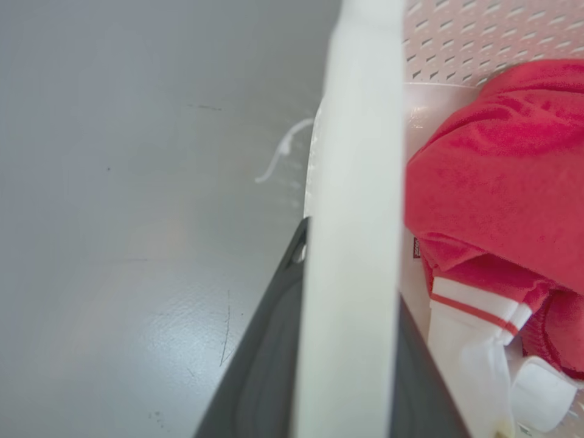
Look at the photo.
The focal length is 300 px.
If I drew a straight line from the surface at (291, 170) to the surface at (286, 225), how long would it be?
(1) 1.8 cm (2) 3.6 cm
2

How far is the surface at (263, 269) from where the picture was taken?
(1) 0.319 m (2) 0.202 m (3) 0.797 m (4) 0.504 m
2

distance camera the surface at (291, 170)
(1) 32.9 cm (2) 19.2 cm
2

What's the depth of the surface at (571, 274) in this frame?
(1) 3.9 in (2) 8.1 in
1

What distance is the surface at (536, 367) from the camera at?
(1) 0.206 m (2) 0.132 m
2

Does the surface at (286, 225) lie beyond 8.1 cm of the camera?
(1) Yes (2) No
1

